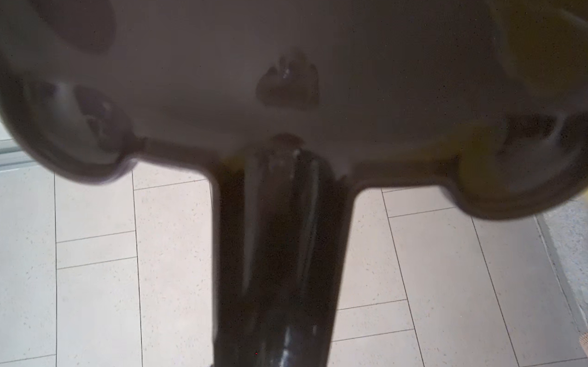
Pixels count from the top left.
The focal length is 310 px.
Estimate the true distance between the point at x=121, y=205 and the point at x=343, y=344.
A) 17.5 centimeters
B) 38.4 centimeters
B) 38.4 centimeters
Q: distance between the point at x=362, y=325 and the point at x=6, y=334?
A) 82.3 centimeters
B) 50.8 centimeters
B) 50.8 centimeters
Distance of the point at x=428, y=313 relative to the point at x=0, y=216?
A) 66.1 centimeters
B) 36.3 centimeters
A) 66.1 centimeters
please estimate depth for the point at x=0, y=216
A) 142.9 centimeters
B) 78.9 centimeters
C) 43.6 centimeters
C) 43.6 centimeters
